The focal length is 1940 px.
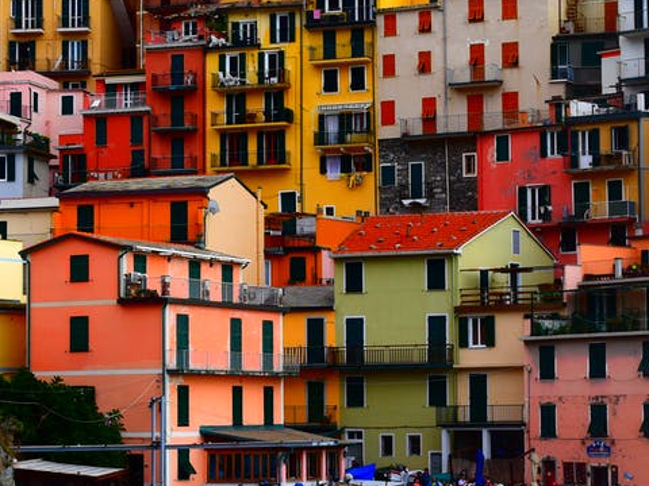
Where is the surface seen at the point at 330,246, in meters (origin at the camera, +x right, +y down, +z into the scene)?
(0.24, 0.13, 76.16)

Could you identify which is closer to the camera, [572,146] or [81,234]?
[81,234]

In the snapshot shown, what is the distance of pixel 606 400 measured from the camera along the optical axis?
61984mm

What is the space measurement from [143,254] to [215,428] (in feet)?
19.3

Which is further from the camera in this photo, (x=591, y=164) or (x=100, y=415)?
(x=591, y=164)

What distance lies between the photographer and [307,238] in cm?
7667

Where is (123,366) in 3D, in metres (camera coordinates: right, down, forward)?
(-6.15, 3.80, 60.05)

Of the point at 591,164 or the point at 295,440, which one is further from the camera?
the point at 591,164

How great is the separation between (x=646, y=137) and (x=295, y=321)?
15.0 metres

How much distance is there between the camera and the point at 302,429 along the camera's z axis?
217 ft

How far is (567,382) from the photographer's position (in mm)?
63226

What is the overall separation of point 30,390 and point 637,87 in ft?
95.6

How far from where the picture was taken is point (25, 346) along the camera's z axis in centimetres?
6301

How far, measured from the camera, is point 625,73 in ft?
252

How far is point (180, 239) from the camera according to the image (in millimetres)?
70894

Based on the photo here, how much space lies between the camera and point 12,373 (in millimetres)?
61759

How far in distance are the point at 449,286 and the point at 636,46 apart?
15538 millimetres

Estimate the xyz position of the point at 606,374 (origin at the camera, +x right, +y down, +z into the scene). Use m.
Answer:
(9.09, 4.25, 62.15)

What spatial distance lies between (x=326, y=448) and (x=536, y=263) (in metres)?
12.7

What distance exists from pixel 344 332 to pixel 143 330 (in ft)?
34.9

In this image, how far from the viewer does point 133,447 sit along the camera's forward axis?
54.2 metres
